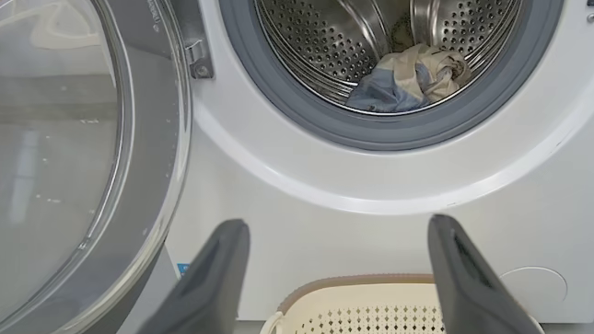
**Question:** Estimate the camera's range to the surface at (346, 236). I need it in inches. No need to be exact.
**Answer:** 21 inches.

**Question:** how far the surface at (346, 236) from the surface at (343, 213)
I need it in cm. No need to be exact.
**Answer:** 3 centimeters.

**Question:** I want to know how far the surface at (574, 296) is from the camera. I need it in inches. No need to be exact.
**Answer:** 21 inches.

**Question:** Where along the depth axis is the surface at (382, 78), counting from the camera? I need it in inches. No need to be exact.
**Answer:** 24 inches.

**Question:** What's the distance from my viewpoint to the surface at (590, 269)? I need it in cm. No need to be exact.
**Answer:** 51 centimeters.

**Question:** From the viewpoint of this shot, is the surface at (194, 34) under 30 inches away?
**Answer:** Yes.

